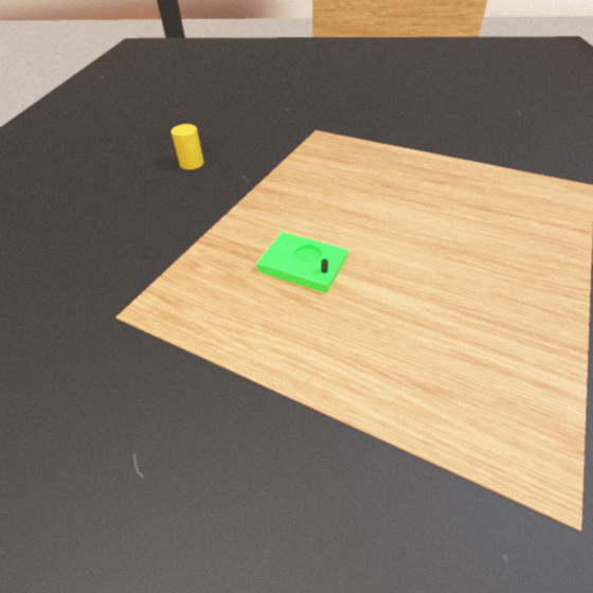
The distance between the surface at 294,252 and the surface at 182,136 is 0.21 m.
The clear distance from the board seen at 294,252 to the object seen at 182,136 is 0.17 m.
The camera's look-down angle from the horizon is 47°.
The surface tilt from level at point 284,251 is 0°.
